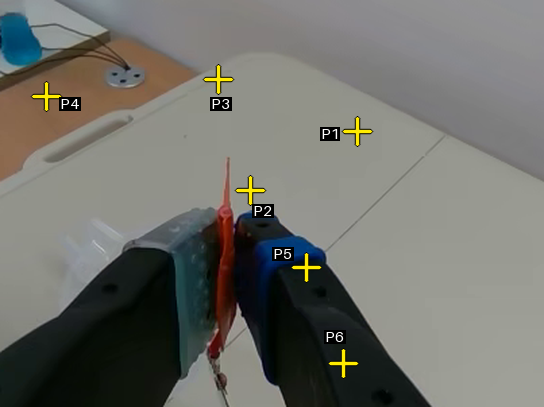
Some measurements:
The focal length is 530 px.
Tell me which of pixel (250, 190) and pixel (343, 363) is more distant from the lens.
Pixel (250, 190)
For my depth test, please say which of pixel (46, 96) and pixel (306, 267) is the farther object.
Pixel (46, 96)
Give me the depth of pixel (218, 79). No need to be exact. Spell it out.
Six hundred thirty-six millimetres
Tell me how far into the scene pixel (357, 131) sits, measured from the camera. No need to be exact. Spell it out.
Five hundred eighty-four millimetres
